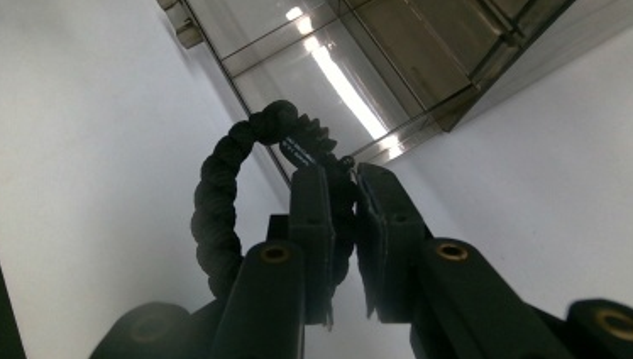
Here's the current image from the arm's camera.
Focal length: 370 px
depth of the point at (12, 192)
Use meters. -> 0.177 meters
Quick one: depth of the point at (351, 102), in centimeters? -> 18.1 centimeters
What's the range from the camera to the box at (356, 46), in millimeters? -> 187 millimeters
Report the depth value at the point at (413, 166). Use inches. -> 6.8 inches
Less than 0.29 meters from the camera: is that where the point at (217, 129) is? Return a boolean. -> True
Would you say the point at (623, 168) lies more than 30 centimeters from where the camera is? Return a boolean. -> False
